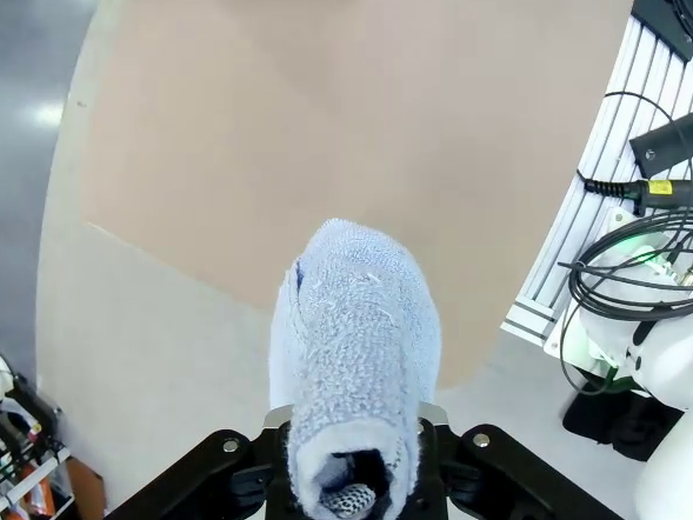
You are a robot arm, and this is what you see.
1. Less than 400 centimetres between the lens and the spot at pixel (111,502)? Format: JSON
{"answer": true}
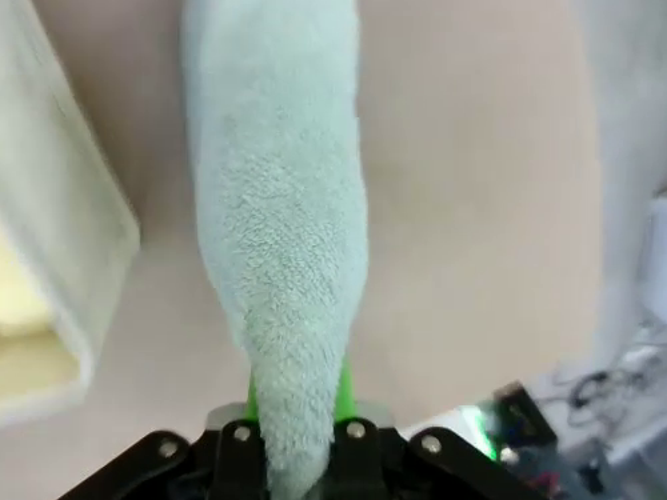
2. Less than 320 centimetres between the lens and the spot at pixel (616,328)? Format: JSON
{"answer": true}
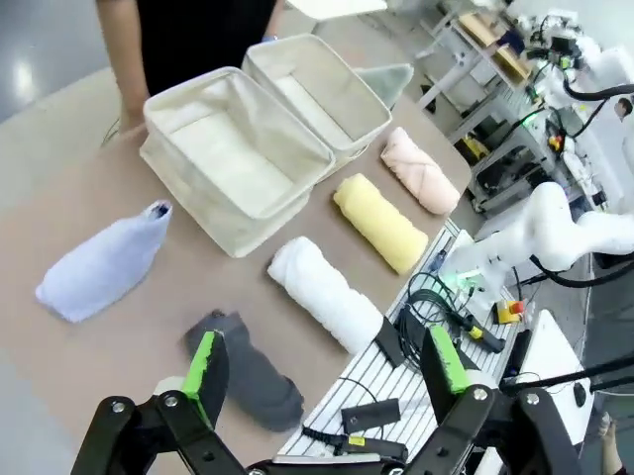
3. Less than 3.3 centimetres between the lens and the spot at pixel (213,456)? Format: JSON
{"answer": false}
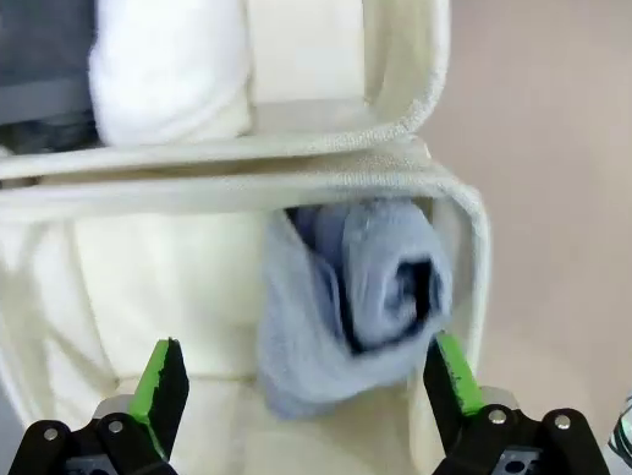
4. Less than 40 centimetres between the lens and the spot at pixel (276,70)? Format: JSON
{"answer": true}
